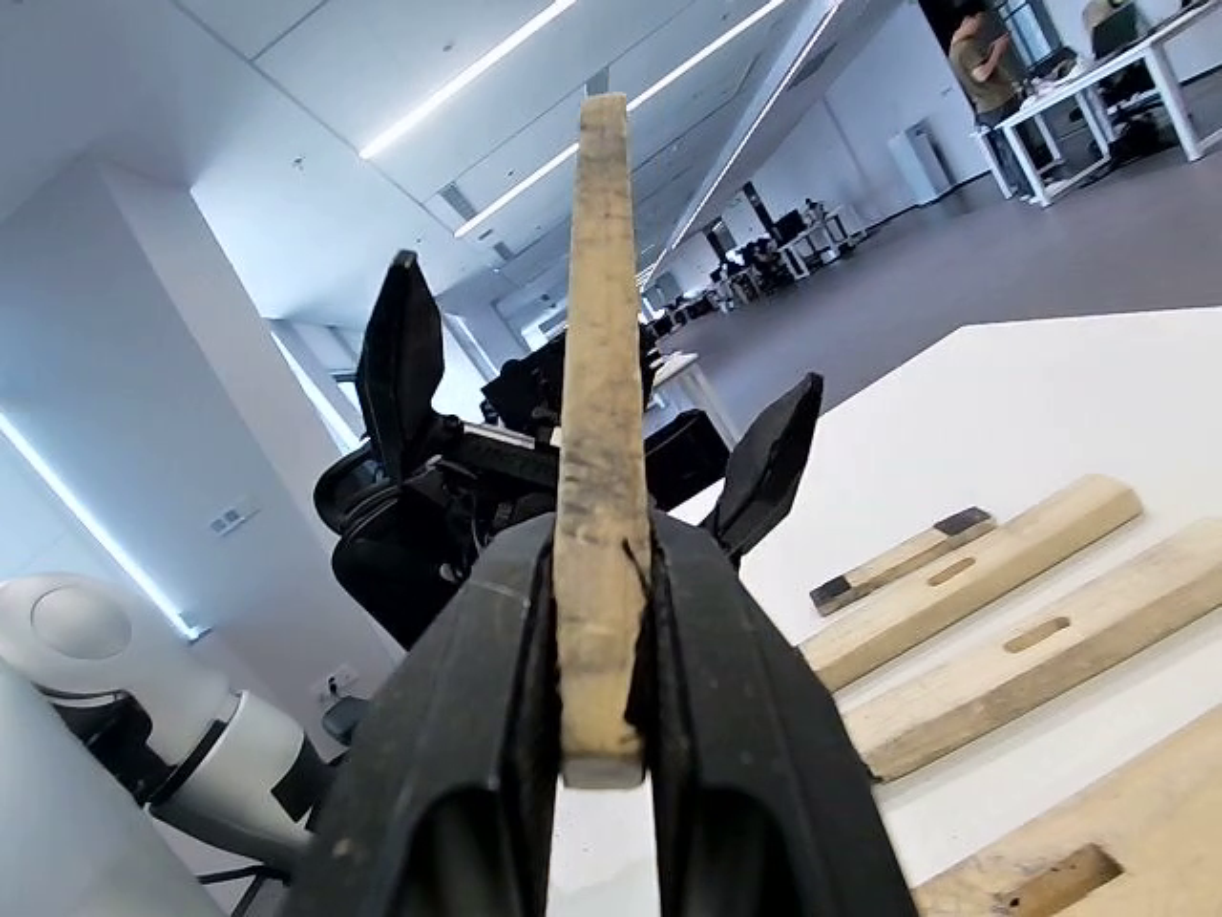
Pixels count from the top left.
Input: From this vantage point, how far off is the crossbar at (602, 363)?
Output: approx. 96 millimetres
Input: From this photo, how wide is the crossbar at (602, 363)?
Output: approx. 12 millimetres
